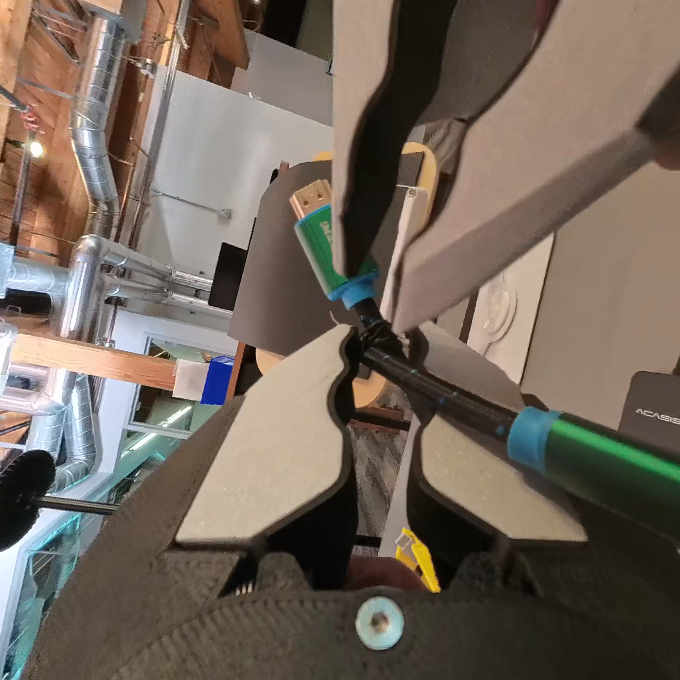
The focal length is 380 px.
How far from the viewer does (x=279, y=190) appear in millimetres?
653

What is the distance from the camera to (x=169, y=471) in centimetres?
7.7

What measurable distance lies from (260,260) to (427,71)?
0.62 metres

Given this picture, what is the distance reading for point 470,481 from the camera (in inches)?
2.69

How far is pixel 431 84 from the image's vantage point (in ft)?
0.26

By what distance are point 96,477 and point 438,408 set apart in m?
4.69

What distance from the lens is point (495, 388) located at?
3.56 inches

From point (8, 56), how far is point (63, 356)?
6.230 feet

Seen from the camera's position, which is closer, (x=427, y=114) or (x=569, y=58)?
(x=569, y=58)

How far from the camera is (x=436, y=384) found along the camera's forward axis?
0.279 feet

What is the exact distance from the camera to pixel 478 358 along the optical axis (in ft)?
0.33

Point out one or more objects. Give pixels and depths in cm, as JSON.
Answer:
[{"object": "green connector", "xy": [643, 477], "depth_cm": 4.6}]

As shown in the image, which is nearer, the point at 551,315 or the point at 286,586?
the point at 286,586

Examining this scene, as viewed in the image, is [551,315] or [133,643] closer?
[133,643]

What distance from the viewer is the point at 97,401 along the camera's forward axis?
400.7cm

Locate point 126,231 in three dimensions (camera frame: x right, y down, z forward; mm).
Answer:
(-2170, -1110, 4341)

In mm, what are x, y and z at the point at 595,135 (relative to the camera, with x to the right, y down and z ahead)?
(36, -28, 51)

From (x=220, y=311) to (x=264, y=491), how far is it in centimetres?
472.6
